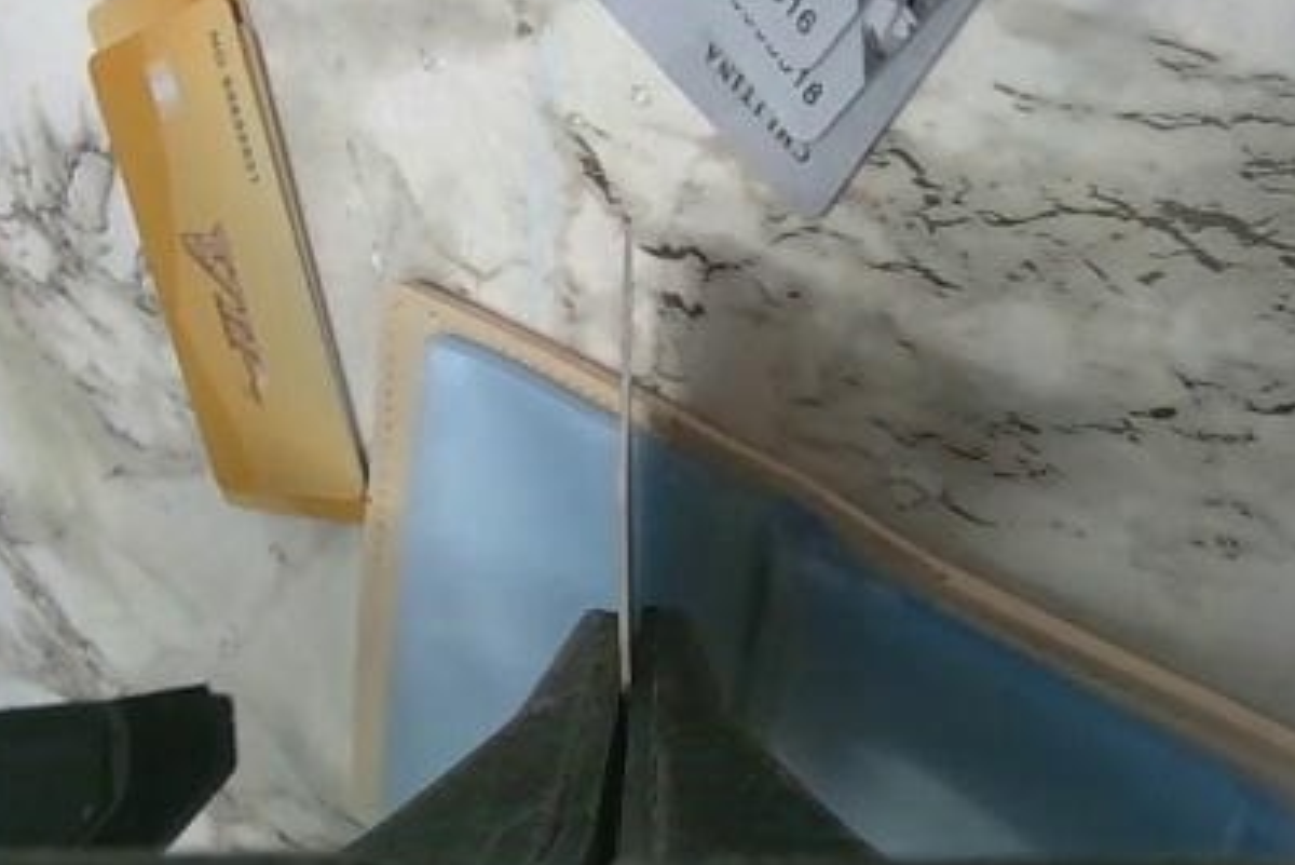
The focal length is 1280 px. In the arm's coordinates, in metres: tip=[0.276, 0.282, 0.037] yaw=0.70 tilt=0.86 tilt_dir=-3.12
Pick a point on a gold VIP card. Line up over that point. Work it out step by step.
Gold VIP card: pixel (176, 66)
Where the gripper would land: (754, 577)
Error right in the image: about -0.124 m
Error up in the image: about 0.058 m
Image right, in the arm's axes = (cos(yaw), sin(yaw)) = (cos(0.70), sin(0.70)) = (0.765, 0.644)
Image up, in the arm's axes = (-sin(yaw), cos(yaw)) = (-0.644, 0.765)
Move = error right * image right + error up * image up = -0.124 * (0.765, 0.644) + 0.058 * (-0.644, 0.765) = (-0.132, -0.035) m
New position = tip + move = (0.276, 0.282) + (-0.132, -0.035) = (0.144, 0.247) m
Length of the move = sqrt((-0.132)^2 + (-0.035)^2) = 0.137 m
Lined up already (within 0.02 m)? 0.137 >= 0.02, so no
